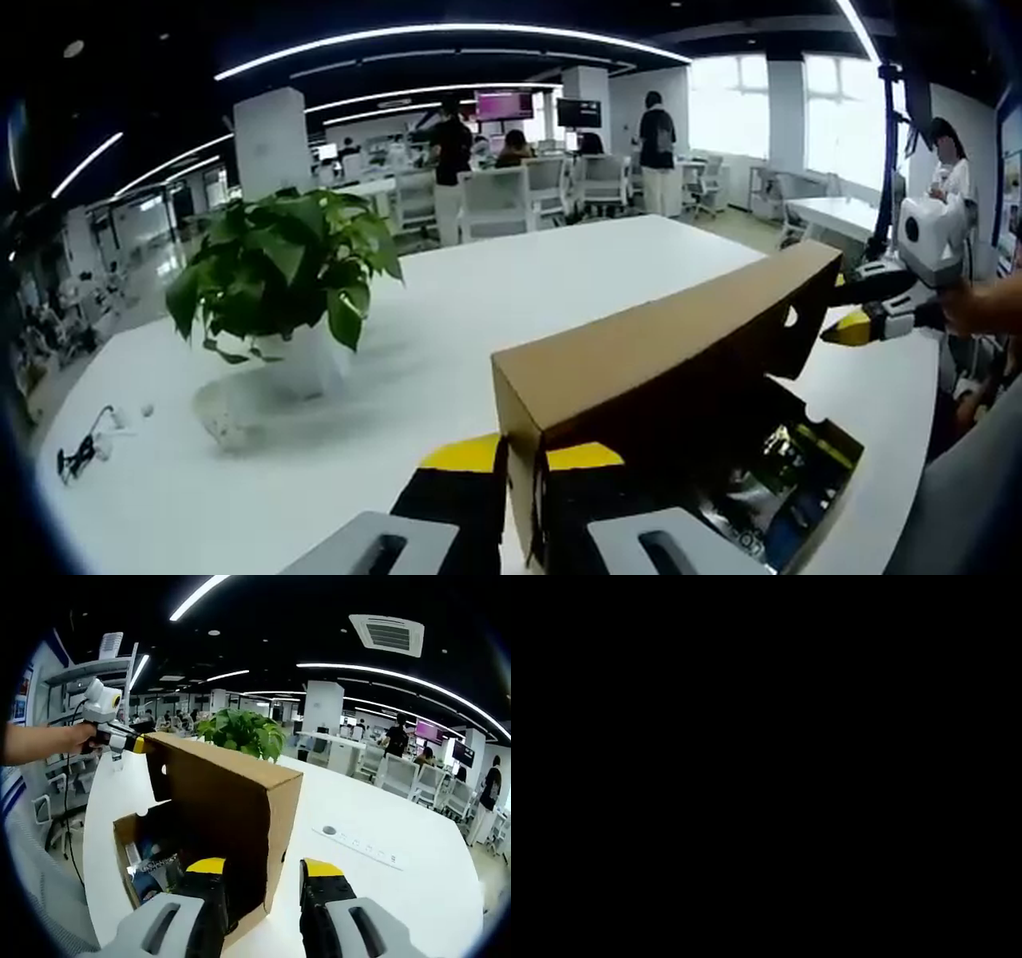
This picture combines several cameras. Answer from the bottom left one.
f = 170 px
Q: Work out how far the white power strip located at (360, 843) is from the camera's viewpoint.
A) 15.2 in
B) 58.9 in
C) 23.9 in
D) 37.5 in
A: A) 15.2 in
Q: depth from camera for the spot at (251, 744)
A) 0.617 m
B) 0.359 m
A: A) 0.617 m
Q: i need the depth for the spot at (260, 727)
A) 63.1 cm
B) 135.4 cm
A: A) 63.1 cm
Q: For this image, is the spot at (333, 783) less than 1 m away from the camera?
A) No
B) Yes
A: B) Yes
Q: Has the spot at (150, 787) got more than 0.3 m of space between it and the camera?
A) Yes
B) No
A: A) Yes
